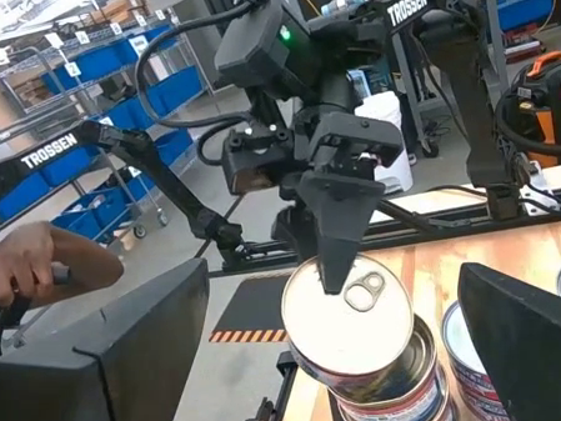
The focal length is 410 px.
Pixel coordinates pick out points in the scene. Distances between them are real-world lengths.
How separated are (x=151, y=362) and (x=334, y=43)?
325mm

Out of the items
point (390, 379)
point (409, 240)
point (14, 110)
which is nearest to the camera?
point (390, 379)

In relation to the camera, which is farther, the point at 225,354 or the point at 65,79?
the point at 65,79

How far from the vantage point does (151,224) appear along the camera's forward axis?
4.253 meters

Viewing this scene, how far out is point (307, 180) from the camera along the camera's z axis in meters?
0.267

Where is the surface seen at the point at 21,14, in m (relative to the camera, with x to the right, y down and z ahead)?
(-2.244, -1.706, 3.583)

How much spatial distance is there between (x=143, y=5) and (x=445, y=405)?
4698 millimetres

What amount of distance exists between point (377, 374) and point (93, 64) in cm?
425.6

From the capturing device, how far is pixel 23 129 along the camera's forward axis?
3.035m

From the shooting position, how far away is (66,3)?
378.6 centimetres

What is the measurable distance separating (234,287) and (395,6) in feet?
7.442

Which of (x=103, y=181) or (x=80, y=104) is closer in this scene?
(x=80, y=104)

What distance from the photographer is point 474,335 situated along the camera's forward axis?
0.096 meters

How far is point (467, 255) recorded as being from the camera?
709mm

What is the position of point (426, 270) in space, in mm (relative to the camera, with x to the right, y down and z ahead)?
(266, 109, 722)

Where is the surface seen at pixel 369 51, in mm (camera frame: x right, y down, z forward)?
(80, -143, 359)

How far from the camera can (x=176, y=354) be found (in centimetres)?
8.5

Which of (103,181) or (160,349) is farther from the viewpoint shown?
(103,181)

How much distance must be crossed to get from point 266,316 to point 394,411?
1956mm

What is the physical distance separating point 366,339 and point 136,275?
3417 millimetres

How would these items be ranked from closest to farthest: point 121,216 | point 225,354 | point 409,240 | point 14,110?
point 409,240 → point 225,354 → point 14,110 → point 121,216

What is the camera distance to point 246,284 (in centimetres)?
251.0

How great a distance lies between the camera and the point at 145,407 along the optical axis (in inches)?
2.85
